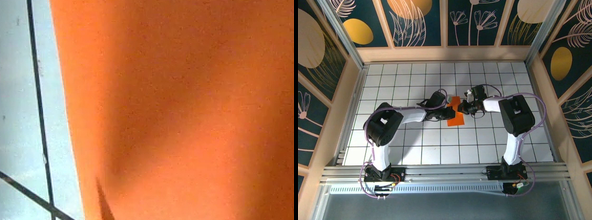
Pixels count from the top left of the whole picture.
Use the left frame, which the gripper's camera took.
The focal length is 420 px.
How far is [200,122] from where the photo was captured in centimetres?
9.2

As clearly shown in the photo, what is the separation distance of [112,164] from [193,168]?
3.6 centimetres

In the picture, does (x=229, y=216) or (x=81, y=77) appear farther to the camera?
(x=81, y=77)

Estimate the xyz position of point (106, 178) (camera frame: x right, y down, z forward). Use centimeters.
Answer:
(-1.2, 2.1, 13.0)

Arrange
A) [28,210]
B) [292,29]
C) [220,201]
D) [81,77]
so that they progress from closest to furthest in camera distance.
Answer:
[292,29], [220,201], [81,77], [28,210]

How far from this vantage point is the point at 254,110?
79 millimetres

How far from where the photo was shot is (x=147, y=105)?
0.352 ft

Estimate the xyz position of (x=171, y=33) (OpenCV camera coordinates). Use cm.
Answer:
(0.6, -1.7, 9.6)

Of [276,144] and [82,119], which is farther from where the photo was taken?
[82,119]

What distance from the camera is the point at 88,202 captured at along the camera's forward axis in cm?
14.2

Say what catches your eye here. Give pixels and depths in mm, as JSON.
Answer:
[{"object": "sheet", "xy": [220, 77], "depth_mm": 85}]

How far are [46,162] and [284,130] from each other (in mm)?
114

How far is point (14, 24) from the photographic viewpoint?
0.17m

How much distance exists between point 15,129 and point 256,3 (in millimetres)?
140

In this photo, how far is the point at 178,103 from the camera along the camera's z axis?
0.10 m

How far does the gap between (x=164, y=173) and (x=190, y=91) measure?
0.96 inches

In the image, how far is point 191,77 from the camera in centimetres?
9.2

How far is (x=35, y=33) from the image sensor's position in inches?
6.15
